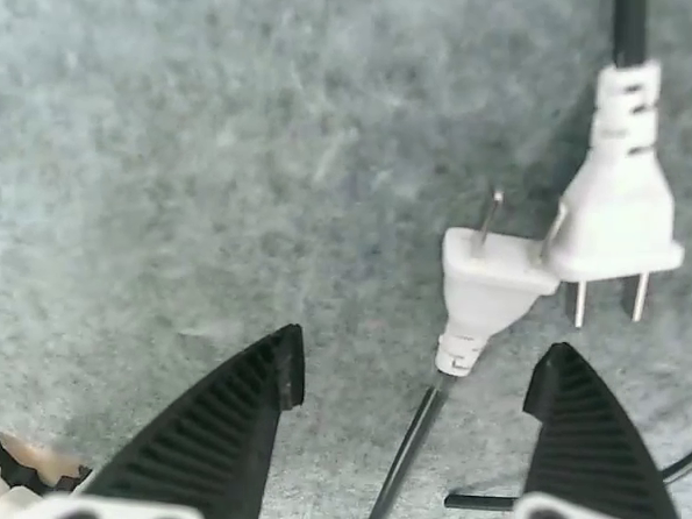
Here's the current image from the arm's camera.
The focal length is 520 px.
**Say the depth of the point at (390, 262). Use inches. Answer in a sentence.**
The camera is 5.1 in from the point at (390, 262).

**The point at (459, 332) nearer to the lens than the point at (188, 8)? Reply YES or NO.**
NO

**From the camera, how far is the point at (301, 271) (inches)? Answer in a sentence.**
I'd estimate 5.2 in.

